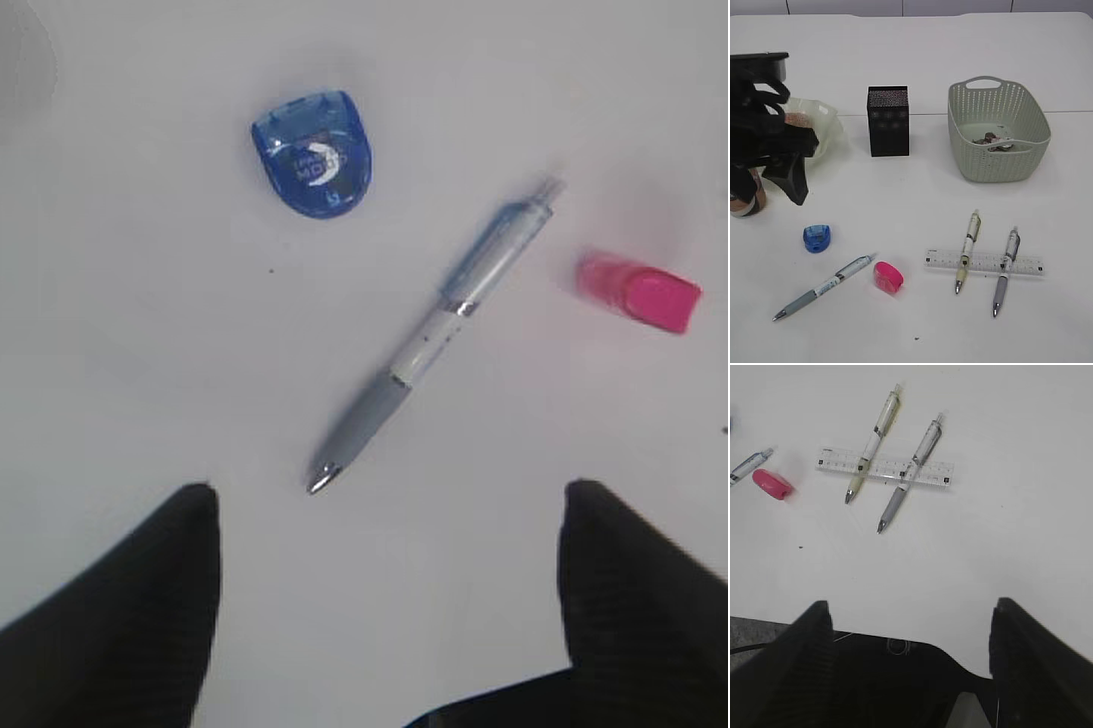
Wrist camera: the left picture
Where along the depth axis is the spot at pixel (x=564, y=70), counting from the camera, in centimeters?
26.8 centimeters
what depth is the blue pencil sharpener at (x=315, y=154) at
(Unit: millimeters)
245 millimeters
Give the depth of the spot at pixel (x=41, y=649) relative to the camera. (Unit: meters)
0.075 meters
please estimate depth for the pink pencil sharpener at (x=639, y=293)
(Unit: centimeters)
25.4 centimeters
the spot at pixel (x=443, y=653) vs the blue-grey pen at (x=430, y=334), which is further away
the spot at pixel (x=443, y=653)
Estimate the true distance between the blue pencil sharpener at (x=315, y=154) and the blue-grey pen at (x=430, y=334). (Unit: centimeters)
7.8 centimeters
